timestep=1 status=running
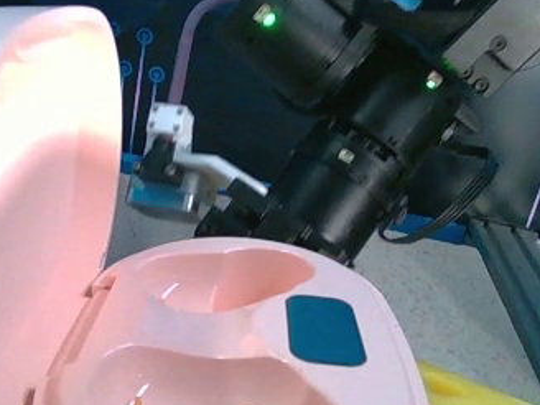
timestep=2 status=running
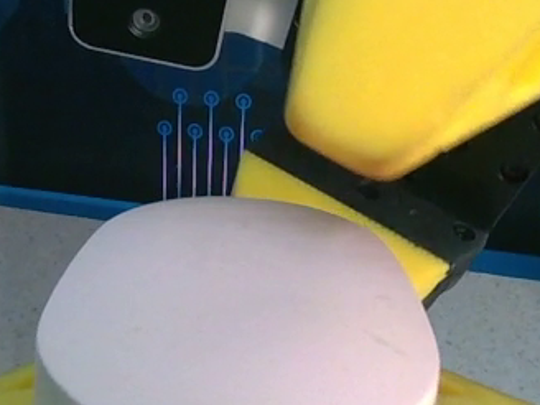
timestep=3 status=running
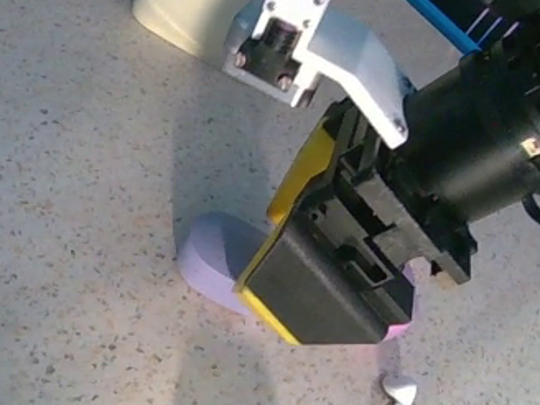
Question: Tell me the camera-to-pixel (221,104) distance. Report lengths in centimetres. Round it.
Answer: 43 centimeters

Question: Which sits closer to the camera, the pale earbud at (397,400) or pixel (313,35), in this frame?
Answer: pixel (313,35)

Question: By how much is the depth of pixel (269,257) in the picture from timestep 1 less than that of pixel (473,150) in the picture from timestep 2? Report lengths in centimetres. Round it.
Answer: 7 centimeters

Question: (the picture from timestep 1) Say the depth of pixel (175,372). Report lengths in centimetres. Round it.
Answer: 6 centimeters

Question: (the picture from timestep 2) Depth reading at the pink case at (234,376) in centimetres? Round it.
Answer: 5 centimeters

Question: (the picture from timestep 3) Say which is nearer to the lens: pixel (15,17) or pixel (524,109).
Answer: pixel (524,109)

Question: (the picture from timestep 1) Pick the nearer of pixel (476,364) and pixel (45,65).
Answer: pixel (45,65)

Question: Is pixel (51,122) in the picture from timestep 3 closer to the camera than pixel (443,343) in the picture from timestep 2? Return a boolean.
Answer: true

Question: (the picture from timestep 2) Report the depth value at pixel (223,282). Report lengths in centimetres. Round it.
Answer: 6 centimeters

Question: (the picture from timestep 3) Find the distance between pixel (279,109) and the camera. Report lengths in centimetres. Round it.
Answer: 46 centimeters

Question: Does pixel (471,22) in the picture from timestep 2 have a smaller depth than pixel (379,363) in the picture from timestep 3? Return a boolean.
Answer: true

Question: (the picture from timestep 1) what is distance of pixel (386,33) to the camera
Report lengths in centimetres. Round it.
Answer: 31 centimeters

